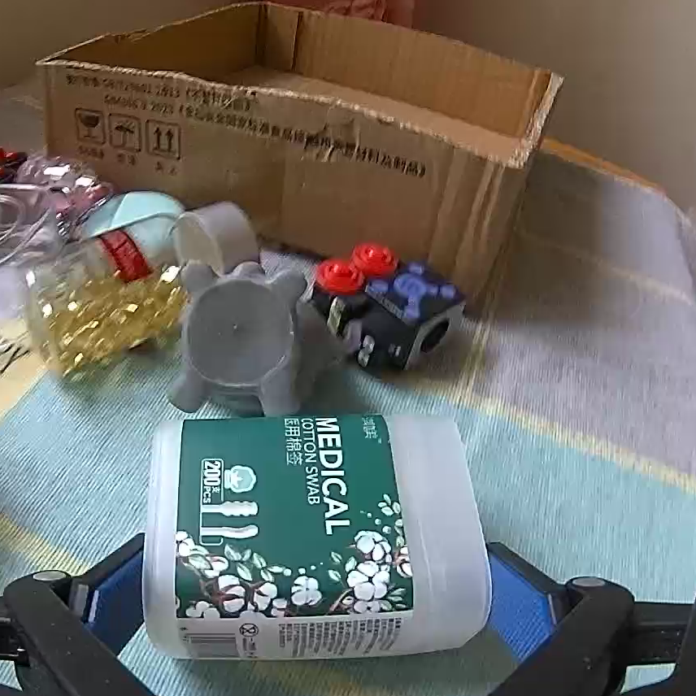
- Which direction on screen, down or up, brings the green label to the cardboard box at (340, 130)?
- up
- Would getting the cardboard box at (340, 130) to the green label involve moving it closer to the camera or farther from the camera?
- closer
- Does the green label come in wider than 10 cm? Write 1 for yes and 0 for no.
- 0
